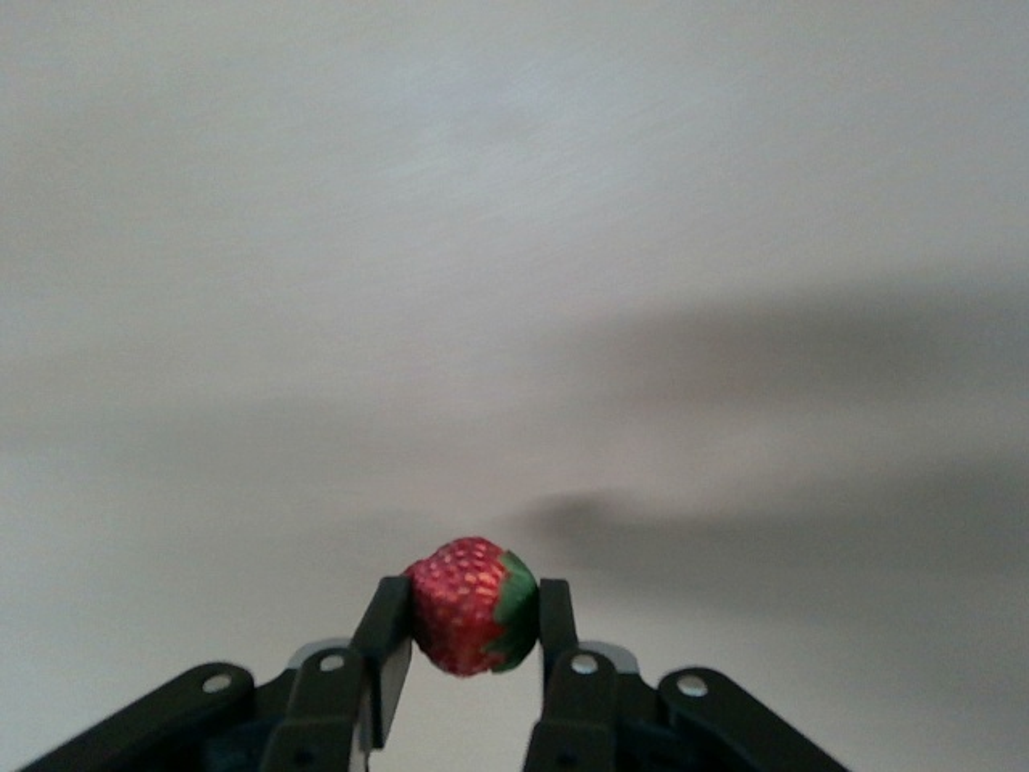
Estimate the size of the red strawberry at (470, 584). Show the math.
Physical span ~ 3.1 cm
Endpoints: (463, 538), (485, 669)
Span in pixels = sqrt((485 - 463)**2 + (669 - 538)**2) = 133 px
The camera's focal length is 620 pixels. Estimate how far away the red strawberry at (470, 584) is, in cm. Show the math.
Distance = focal length * physical span / span in pixels = 620 * 3.1 / 133 = 14.5 cm
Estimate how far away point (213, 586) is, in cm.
25.2
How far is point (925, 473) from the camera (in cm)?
18.2
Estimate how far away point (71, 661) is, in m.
0.28
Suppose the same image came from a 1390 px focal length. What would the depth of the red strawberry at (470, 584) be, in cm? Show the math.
Distance = focal length * physical span / span in pixels = 1390 * 3.1 / 133 = 32.4 cm
